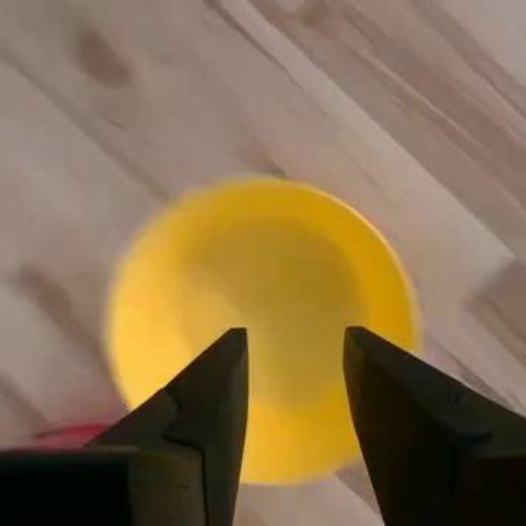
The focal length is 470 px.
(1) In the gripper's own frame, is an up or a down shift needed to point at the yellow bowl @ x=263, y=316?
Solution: The gripper should go down.
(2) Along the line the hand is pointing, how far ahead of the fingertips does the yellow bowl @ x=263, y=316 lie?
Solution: About 0.110 m along the axis.
